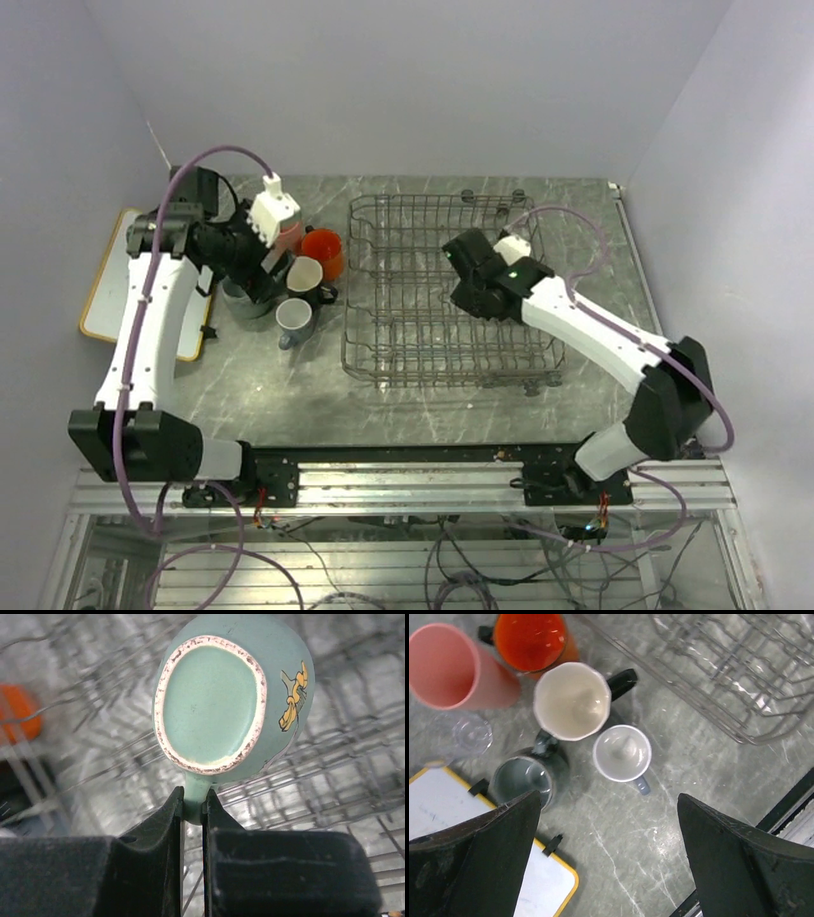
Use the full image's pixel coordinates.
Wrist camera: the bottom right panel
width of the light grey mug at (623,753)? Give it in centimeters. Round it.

roughly 7 centimeters

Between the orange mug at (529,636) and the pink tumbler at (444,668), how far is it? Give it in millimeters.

roughly 119 millimeters

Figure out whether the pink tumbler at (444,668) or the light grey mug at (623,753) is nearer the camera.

the pink tumbler

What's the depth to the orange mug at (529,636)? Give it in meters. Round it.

roughly 0.35 meters

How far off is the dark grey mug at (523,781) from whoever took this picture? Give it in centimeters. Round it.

roughly 38 centimeters

